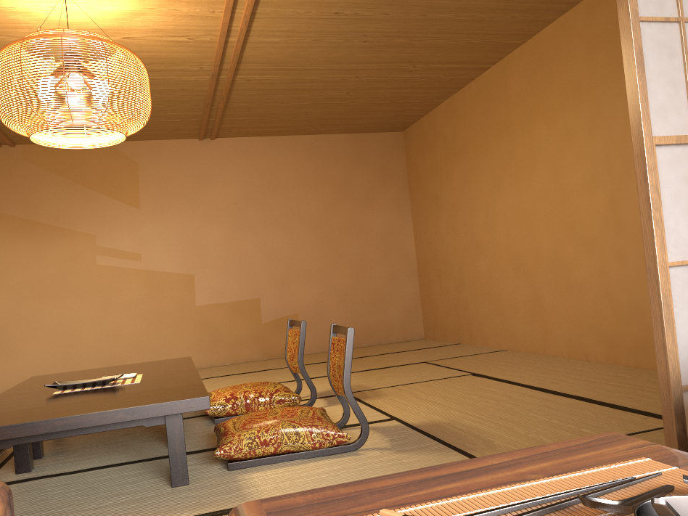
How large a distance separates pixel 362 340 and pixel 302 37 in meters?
3.85

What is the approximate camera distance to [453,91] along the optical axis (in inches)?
247

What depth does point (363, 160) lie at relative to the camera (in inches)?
300

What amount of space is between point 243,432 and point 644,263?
2.75 metres

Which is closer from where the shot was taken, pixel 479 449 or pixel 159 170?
pixel 479 449

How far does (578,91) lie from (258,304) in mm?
4064

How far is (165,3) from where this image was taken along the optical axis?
12.6 ft

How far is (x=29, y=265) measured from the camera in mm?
6581

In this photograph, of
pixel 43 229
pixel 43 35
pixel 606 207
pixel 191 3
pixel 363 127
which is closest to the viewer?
pixel 43 35

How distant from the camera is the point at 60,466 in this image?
123 inches

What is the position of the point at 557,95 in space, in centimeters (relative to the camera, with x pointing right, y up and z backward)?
(158, 120, -478)

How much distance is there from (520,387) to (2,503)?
3.49m

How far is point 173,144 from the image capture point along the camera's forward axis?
7040 mm

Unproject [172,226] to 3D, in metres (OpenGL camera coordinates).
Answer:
(-1.85, 0.34, -6.98)

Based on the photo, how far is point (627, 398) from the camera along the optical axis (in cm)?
330

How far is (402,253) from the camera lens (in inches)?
302

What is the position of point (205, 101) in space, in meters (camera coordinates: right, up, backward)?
(-1.24, 1.40, -5.81)

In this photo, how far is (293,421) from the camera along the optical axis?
2.85 m

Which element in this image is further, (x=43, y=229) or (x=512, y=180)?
(x=43, y=229)

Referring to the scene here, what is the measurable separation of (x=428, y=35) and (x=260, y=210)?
123 inches

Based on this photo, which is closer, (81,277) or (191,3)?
(191,3)

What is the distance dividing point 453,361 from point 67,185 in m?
4.33

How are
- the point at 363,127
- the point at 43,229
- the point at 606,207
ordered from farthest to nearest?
1. the point at 363,127
2. the point at 43,229
3. the point at 606,207
